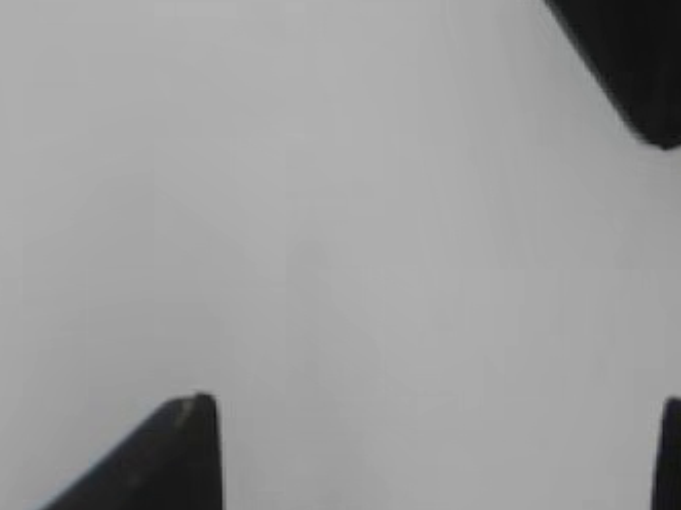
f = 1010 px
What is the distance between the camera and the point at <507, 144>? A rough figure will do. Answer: About 48 centimeters.
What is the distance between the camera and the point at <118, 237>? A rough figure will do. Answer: About 46 centimeters.
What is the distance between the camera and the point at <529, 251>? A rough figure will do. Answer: About 45 centimeters.
